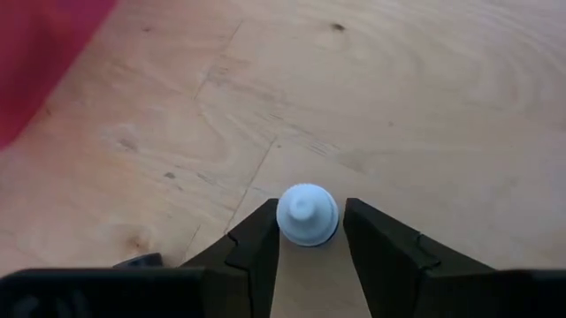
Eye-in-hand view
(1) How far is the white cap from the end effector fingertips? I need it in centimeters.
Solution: 1.7
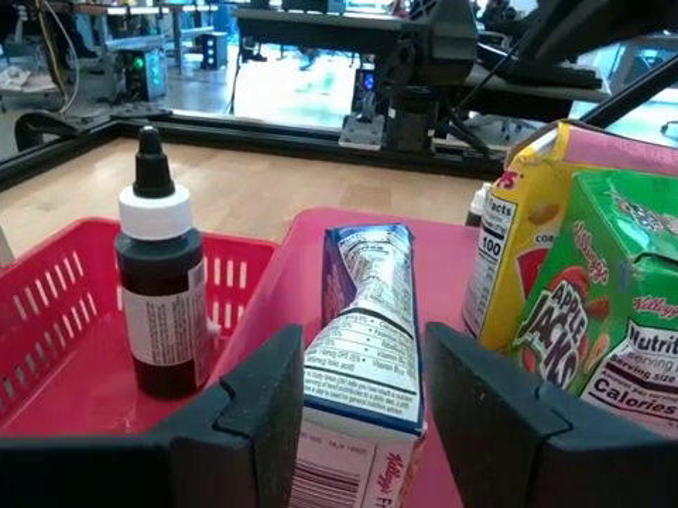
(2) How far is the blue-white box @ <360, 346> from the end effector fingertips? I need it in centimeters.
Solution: 2.6
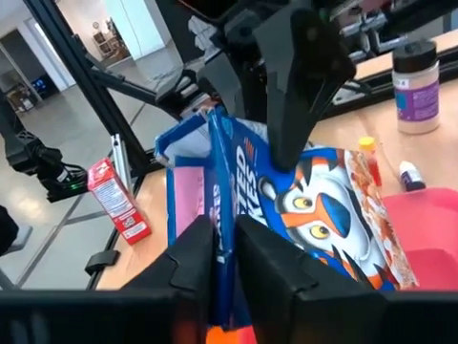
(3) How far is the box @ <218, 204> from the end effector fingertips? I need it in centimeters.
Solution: 1.7
